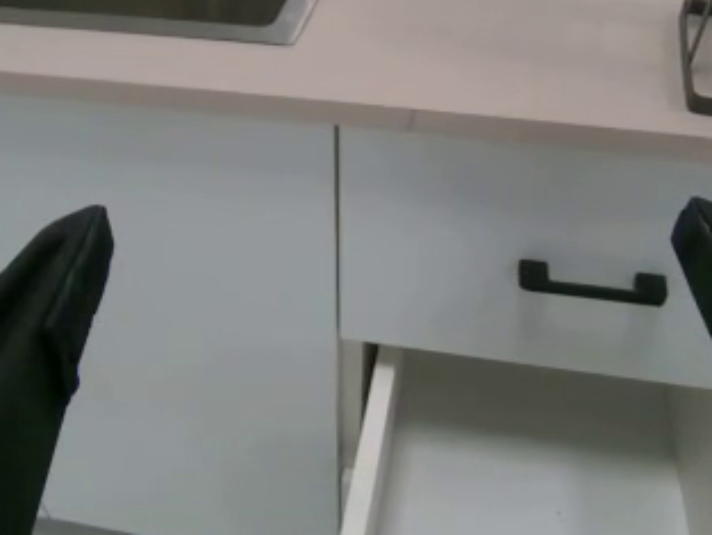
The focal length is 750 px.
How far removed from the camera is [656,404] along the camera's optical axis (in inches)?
30.55

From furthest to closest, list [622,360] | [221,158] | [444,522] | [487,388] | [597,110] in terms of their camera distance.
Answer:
[487,388]
[444,522]
[622,360]
[221,158]
[597,110]

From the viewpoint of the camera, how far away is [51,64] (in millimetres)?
483

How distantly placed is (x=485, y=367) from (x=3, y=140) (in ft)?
1.70

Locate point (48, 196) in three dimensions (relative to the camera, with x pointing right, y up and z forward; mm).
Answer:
(-233, 53, 560)

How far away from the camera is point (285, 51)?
1.645ft

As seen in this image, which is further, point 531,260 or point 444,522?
point 444,522

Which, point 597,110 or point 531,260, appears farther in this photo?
point 531,260

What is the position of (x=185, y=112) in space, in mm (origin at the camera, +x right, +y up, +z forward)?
(-113, 101, 490)

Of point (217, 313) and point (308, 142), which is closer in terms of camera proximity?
point (308, 142)

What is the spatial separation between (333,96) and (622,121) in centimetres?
17.1

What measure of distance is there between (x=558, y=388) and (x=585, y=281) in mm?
287

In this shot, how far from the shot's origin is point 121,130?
507mm

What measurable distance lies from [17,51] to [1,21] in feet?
0.18

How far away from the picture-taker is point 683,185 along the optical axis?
46.8 cm

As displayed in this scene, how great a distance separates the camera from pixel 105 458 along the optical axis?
794 mm

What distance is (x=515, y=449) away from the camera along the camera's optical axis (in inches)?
29.02

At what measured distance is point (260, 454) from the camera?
0.74m

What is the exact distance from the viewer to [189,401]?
70.0cm

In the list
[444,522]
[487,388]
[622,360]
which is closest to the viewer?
[622,360]

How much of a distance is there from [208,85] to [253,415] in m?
0.34

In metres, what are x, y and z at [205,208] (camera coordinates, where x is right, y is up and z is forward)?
(-0.110, 0.043, 0.542)

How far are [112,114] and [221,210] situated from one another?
99 millimetres
